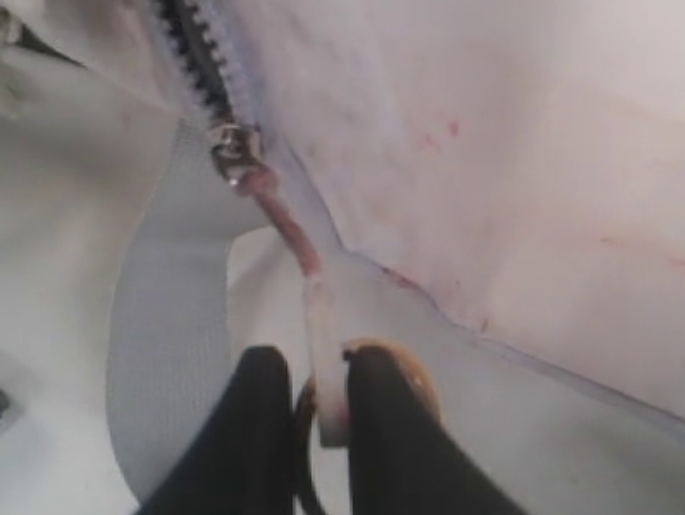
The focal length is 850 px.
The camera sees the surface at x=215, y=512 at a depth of 7.9 cm.
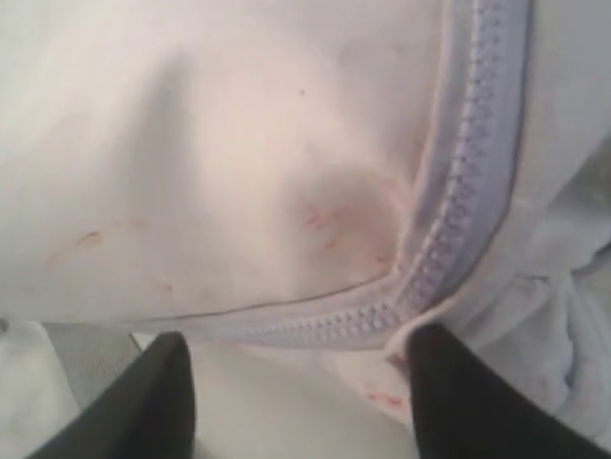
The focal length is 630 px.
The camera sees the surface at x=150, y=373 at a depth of 9.9 cm.
